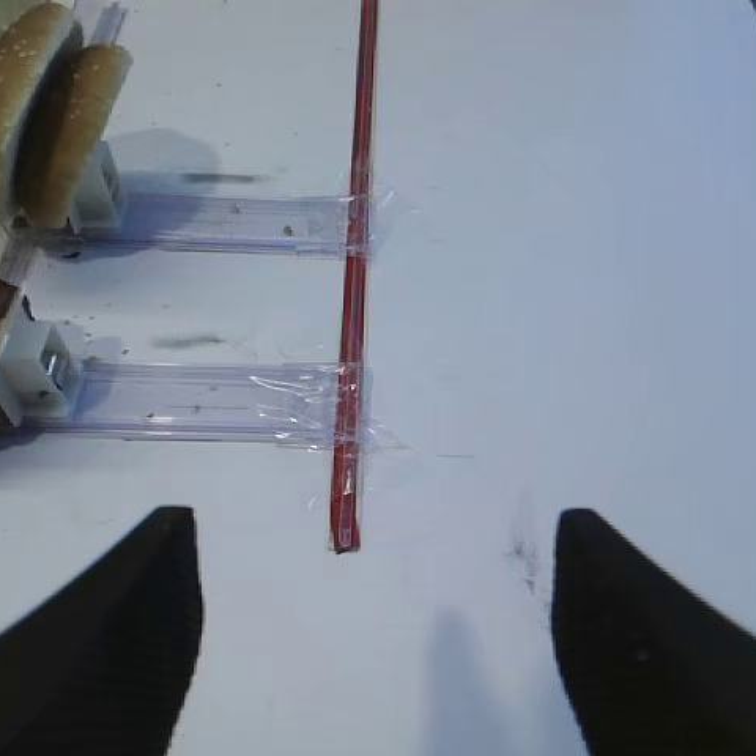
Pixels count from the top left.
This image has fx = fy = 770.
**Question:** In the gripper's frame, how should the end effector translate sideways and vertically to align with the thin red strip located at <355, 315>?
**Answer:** 0.009 m left / 0.044 m down.

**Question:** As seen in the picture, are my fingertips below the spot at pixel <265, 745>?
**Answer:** No.

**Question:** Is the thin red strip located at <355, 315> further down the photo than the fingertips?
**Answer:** No.

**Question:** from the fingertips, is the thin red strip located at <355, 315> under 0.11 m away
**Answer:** No.

